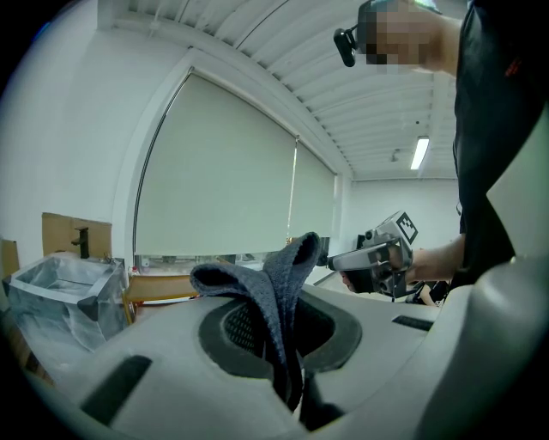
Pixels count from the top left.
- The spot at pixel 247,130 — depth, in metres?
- The camera is 1.39 m from the spot at pixel 247,130.
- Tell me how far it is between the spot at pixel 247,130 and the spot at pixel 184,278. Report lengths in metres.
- Around 1.67 m, point to point.
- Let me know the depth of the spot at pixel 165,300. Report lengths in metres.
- Its depth is about 0.50 m.
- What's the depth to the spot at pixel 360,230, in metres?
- It's 3.20 m away.
